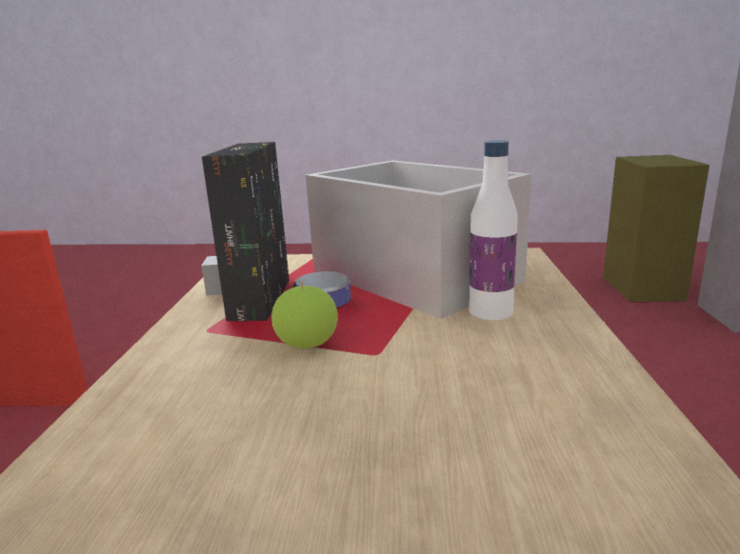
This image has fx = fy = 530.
Depth estimate for the box near <247, 228>, please. I need it in metres. Round it. Just the number.
=> 0.70
Distance of the box near <247, 228> relative to the bottle near <493, 239>, in metres? Round it. Just the number.
=> 0.32
From the camera, how far is the bottle near <493, 239>, in metres? Round it. Just the number.
=> 0.68
Now find how far the spot at <627, 178> is from the spot at <276, 183>. I need it in metres. Round it. Just the number.
=> 2.18
